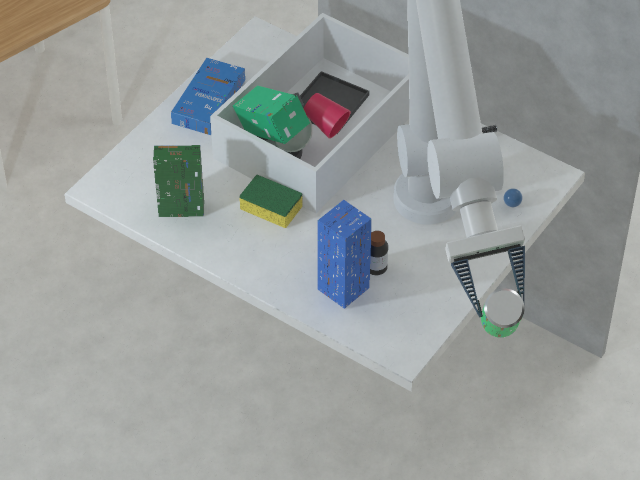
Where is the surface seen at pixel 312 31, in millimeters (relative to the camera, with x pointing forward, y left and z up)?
(3811, 16, 436)

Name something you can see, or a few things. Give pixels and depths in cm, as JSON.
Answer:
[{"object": "can", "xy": [502, 312], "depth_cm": 300.0}, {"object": "ball", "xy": [513, 197], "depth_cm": 360.1}]

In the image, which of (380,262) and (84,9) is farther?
(84,9)

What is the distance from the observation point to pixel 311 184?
140.28 inches

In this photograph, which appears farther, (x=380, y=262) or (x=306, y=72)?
(x=306, y=72)

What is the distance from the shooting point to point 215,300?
15.151 ft

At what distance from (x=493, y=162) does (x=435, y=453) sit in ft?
4.58

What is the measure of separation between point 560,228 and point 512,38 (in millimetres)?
537

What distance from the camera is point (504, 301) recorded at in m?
3.00

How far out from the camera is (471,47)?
4051mm

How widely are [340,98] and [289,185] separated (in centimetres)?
30.2

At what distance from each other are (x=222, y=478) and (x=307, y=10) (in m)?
1.65

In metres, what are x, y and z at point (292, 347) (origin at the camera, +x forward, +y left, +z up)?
(4.519, 0.068, -0.266)

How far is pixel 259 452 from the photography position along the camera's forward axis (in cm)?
431.2

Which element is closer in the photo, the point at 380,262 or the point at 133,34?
the point at 380,262

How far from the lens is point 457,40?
10.379 ft

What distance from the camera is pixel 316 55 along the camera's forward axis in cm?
387.8

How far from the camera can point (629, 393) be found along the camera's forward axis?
4.43m
